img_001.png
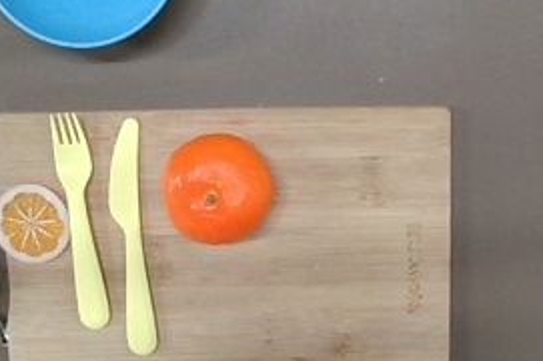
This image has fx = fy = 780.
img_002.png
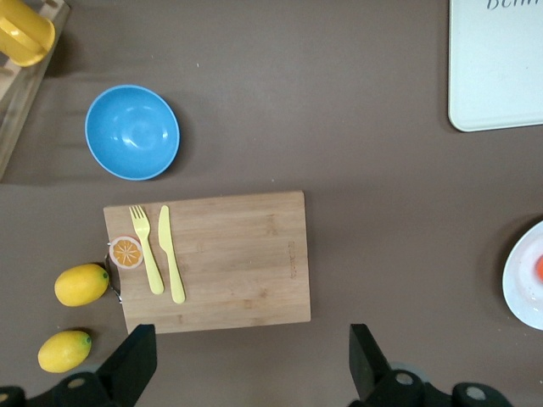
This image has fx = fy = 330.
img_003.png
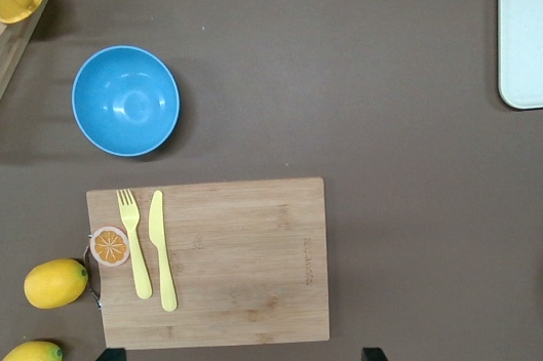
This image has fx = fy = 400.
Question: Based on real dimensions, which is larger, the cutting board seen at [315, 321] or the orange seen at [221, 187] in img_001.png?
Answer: the cutting board

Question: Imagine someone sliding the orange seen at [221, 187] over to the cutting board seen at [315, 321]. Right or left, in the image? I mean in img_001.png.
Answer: right

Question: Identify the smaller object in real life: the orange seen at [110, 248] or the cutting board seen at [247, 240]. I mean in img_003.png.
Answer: the orange

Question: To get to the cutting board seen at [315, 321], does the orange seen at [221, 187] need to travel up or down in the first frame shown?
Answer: down

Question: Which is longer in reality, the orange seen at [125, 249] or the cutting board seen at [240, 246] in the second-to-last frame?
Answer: the cutting board

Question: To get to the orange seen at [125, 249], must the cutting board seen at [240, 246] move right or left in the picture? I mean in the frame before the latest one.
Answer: left

